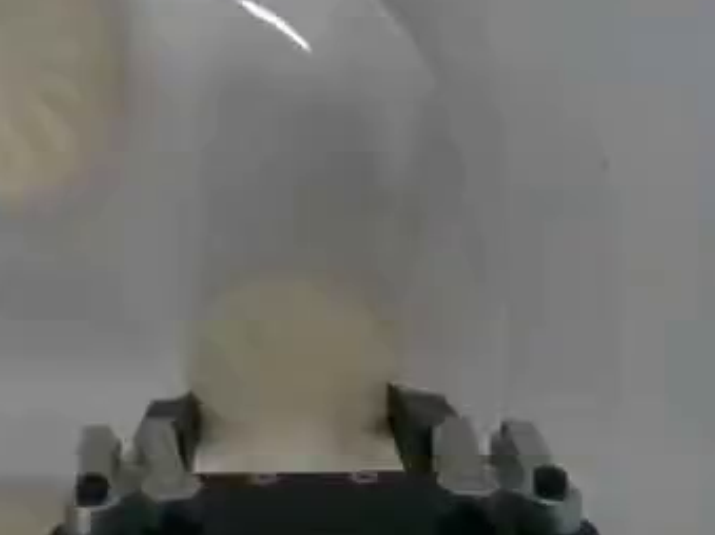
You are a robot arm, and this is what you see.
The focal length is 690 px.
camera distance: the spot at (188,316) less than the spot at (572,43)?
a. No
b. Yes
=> b. Yes
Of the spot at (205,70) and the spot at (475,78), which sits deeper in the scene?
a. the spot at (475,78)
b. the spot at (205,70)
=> a. the spot at (475,78)
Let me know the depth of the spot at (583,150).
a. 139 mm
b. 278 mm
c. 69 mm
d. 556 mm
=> b. 278 mm
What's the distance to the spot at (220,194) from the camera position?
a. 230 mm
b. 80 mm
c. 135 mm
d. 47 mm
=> a. 230 mm
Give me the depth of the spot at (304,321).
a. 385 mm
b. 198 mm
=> b. 198 mm
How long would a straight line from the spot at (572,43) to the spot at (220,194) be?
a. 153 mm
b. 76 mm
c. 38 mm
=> a. 153 mm
